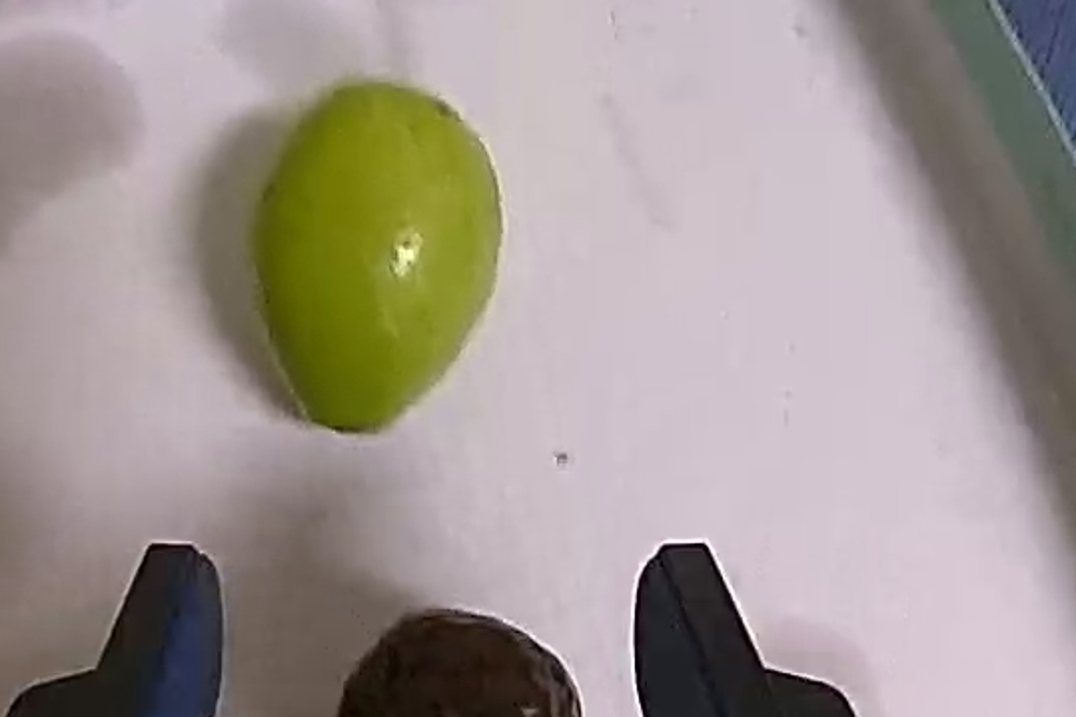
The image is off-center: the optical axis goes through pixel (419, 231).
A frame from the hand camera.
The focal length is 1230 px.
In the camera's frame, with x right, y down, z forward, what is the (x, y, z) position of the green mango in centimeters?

(-0.5, -0.1, 17.3)

